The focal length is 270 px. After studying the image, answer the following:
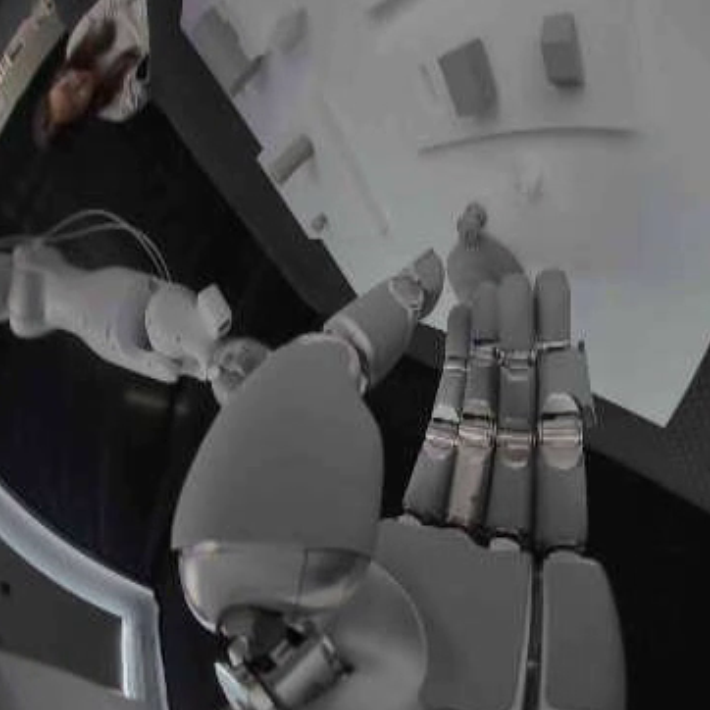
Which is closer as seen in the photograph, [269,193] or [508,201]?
[508,201]

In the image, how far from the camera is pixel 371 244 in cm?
25.6

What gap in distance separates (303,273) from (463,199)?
42.7cm

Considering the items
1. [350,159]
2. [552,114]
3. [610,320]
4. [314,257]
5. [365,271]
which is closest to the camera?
[552,114]

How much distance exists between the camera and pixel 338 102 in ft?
0.485

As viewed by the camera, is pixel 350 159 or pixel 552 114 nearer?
pixel 552 114

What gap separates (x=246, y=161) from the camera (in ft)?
1.071

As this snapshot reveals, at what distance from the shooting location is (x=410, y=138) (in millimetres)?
132

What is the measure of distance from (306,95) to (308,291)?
44.2cm

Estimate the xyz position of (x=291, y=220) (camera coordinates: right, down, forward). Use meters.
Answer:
(-0.097, -0.158, 0.369)

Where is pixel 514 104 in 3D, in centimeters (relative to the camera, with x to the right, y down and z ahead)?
(6.0, -8.1, 7.4)

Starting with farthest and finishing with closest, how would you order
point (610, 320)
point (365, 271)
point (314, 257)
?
point (314, 257)
point (365, 271)
point (610, 320)

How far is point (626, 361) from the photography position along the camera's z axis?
0.353 ft

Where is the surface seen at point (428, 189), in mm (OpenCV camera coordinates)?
(45, -86, 153)

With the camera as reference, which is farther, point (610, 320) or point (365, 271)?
point (365, 271)

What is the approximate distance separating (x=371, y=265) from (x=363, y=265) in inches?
0.66

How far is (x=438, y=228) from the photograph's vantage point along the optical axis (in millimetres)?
173

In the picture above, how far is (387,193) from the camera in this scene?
0.183 metres

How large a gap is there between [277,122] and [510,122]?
0.689 ft

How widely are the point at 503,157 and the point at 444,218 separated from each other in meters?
0.062

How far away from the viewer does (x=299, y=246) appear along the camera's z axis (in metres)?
0.421

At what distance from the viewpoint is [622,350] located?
0.106 metres

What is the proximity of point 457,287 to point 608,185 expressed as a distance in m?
0.113
